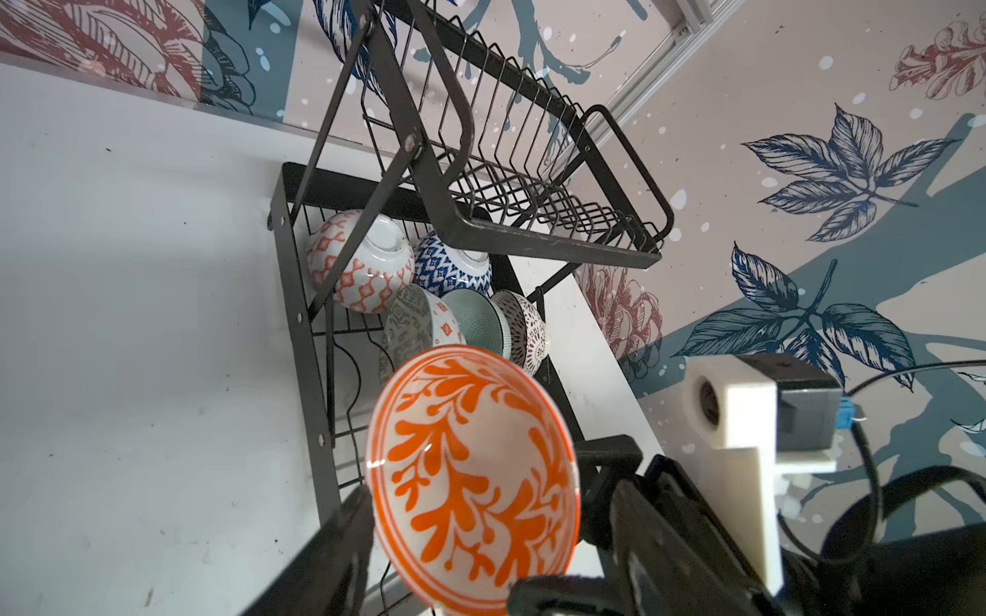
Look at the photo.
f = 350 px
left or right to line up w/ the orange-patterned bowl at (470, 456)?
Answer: left
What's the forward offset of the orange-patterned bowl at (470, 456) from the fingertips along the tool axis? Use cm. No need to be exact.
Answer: around 7 cm
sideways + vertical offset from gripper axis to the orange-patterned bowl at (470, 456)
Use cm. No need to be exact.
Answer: 1 cm left and 7 cm down
